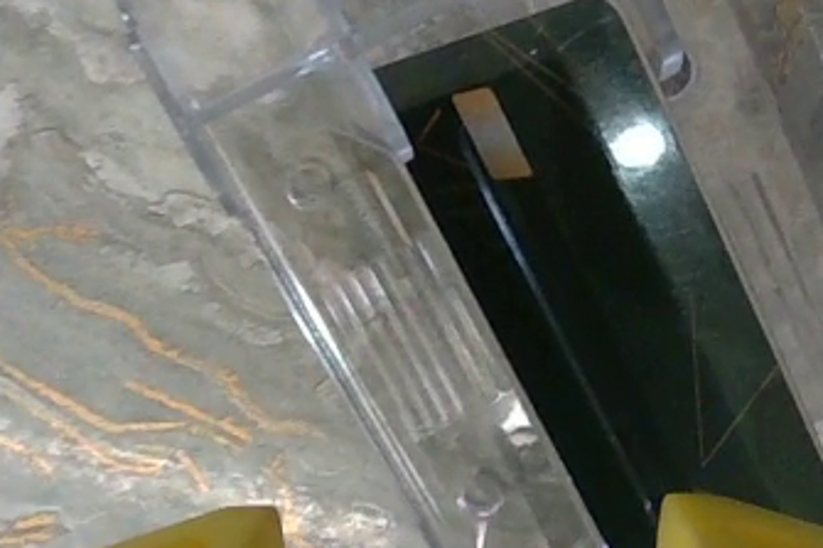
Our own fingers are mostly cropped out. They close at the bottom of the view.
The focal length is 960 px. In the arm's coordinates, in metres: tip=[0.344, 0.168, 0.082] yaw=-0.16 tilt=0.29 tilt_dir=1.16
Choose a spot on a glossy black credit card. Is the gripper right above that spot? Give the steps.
Glossy black credit card: pixel (549, 168)
Where the gripper would land: (440, 330)
Gap right in the image: about 0.010 m
Gap up in the image: about 0.035 m
Image right, in the arm's axes = (cos(yaw), sin(yaw)) = (cos(-0.16), sin(-0.16)) = (0.987, -0.159)
Image up, in the arm's axes = (-sin(yaw), cos(yaw)) = (0.159, 0.987)
Move = gap right * image right + gap up * image up = 0.010 * (0.987, -0.159) + 0.035 * (0.159, 0.987) = (0.015, 0.033) m
Target = tip + move = (0.344, 0.168) + (0.015, 0.033) = (0.359, 0.201) m
Distance to move = sqrt(0.015^2 + 0.033^2) = 0.036 m
Lined up (within 0.02 m)? 0.036 >= 0.02, so no
